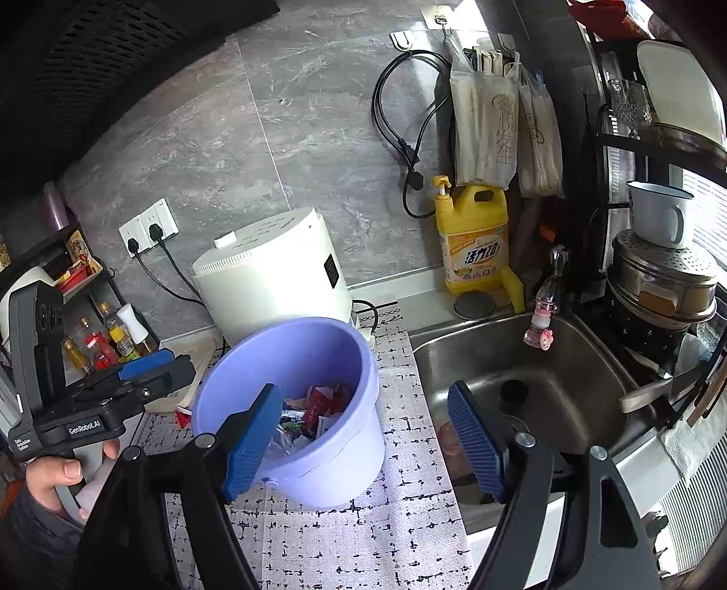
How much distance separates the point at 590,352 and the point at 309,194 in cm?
58.3

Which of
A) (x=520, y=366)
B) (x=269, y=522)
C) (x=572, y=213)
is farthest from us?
(x=520, y=366)

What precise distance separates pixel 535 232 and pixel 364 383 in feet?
1.670

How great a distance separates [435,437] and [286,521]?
0.730 ft

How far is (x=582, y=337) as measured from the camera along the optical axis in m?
0.373

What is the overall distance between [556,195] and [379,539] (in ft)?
2.009

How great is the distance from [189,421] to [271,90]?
2.127 ft

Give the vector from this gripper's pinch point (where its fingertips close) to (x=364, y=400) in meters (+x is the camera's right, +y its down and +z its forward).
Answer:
(0.000, 0.031, 0.077)

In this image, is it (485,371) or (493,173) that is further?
(485,371)

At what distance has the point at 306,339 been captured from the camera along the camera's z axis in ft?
1.070

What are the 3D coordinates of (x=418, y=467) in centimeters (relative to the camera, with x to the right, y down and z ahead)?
(6.7, 18.9, 29.5)

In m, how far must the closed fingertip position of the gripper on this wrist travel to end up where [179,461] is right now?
0.089

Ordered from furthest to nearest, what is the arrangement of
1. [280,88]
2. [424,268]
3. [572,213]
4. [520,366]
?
[424,268] > [520,366] > [572,213] > [280,88]

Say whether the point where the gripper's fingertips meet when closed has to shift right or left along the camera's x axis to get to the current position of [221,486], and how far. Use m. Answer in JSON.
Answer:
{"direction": "left", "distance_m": 0.040}

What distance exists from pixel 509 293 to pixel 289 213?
42.1cm

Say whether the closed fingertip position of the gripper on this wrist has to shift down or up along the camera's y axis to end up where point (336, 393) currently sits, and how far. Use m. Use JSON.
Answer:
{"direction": "down", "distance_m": 0.064}

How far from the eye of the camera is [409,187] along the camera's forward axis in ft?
1.620

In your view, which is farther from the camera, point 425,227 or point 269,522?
point 425,227

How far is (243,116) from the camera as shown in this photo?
0.391m

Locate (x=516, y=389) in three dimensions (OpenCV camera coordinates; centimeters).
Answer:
(29.7, 15.1, 46.9)

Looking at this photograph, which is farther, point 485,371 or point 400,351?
point 485,371

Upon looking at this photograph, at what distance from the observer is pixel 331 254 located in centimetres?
42.5

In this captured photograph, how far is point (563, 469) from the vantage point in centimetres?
6.0

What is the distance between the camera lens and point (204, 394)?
0.842ft

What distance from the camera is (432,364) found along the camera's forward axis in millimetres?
493

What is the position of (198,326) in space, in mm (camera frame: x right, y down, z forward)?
(-426, 40, 634)

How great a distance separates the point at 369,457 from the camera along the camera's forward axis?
259mm
